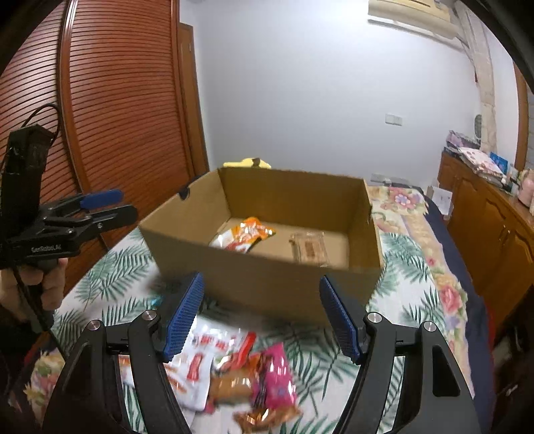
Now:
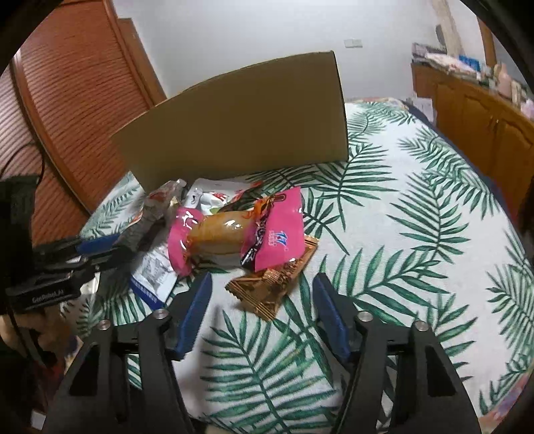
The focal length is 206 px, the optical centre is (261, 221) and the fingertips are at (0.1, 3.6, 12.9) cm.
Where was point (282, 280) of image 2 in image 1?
[270, 424]
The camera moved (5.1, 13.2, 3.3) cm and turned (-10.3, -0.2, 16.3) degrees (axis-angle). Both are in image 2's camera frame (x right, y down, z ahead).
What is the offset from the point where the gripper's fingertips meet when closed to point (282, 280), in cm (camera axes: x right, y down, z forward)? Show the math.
In image 1: (270, 424)
Lens distortion: too large to triangulate
Depth by eye ~ 12.1 cm
Right of the camera ~ 1.3 cm
Down from the camera ~ 3.6 cm
Offset = (right, down, depth) - fingertips = (1.3, 3.6, 12.1) - (0.1, 3.6, 12.9) = (1.2, 0.0, -0.8) cm
Between the fingers? yes
